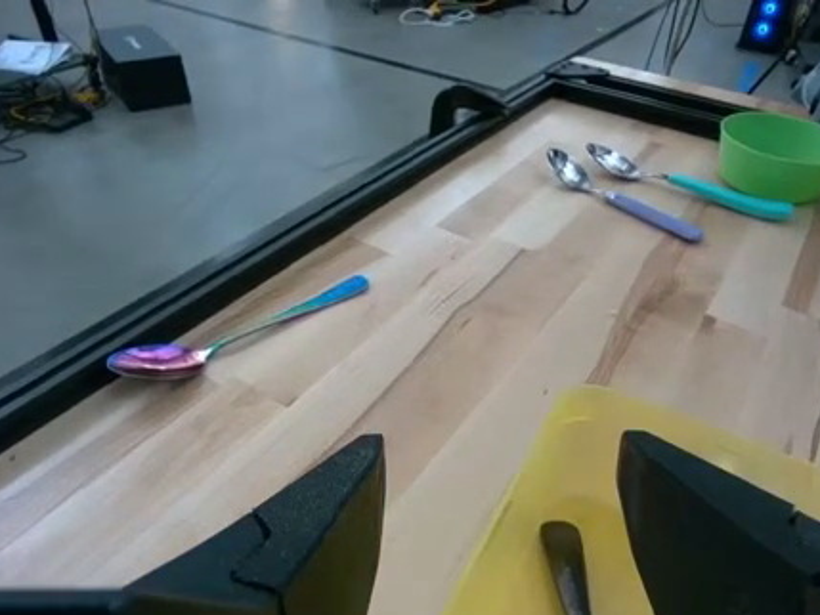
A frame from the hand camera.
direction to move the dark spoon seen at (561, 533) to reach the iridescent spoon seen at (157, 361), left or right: left
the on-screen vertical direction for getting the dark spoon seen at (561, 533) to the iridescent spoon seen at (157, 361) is up
